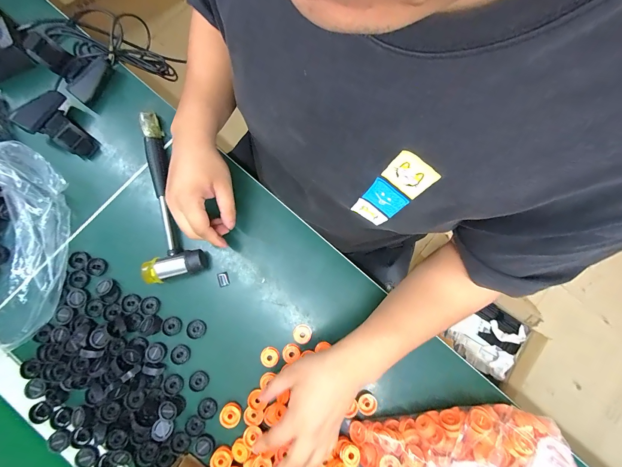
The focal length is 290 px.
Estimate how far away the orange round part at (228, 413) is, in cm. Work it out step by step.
Opposite edges: (229, 402), (229, 429)
Real size ≈ 3.6 cm
Size in pixels = 429 − 402 = 27 px
Distance = focal length × real size ÷ size in pixels = 290 × 3.6 ÷ 27 = 38.7 cm
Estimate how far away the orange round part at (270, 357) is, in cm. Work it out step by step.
Opposite edges: (269, 346), (269, 368)
Real size ≈ 3.0 cm
Size in pixels = 368 − 346 = 22 px
Distance = focal length × real size ÷ size in pixels = 290 × 3.0 ÷ 22 = 39.5 cm
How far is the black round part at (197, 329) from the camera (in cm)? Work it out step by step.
Opposite edges: (186, 329), (206, 329)
Real size ≈ 2.9 cm
Size in pixels = 206 − 186 = 20 px
Distance = focal length × real size ÷ size in pixels = 290 × 2.9 ÷ 20 = 42.0 cm
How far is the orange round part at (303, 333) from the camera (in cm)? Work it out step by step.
Opposite edges: (302, 323), (302, 344)
Real size ≈ 3.0 cm
Size in pixels = 344 − 323 = 21 px
Distance = focal length × real size ÷ size in pixels = 290 × 3.0 ÷ 21 = 41.4 cm
